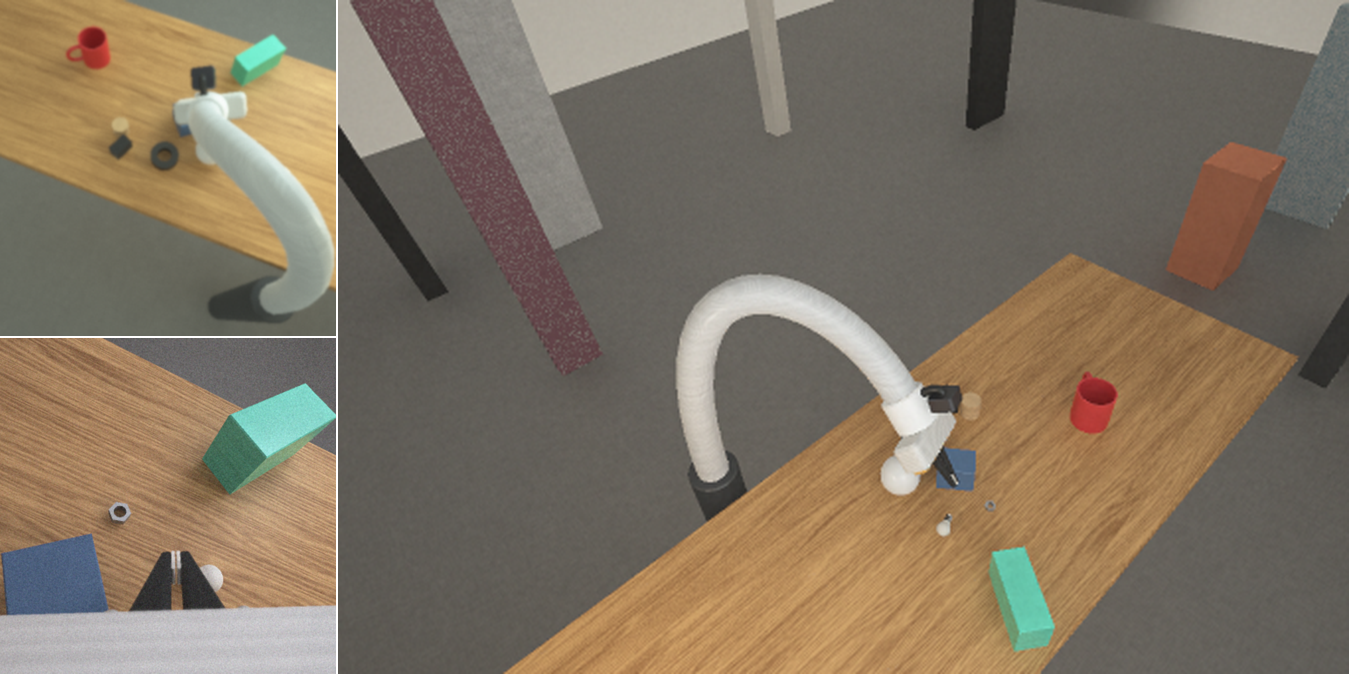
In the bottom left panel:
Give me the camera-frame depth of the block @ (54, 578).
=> 138 mm
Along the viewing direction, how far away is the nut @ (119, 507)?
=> 216 mm
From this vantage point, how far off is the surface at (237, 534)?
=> 239 mm
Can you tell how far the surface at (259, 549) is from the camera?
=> 238 mm
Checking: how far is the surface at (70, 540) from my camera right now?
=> 148 mm
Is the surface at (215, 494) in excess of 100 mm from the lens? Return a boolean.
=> true
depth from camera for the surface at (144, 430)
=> 264 mm
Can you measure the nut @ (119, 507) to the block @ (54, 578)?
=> 89 mm
